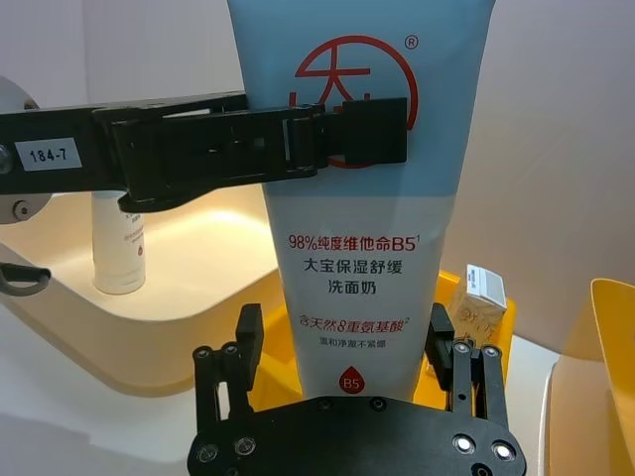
The surface at (573, 130) lies at roughly 390 mm from the camera.
The tube at (357, 269) lies at roughly 123 mm from the camera.
Looking through the camera, the surface at (384, 114) is about 121 mm away.
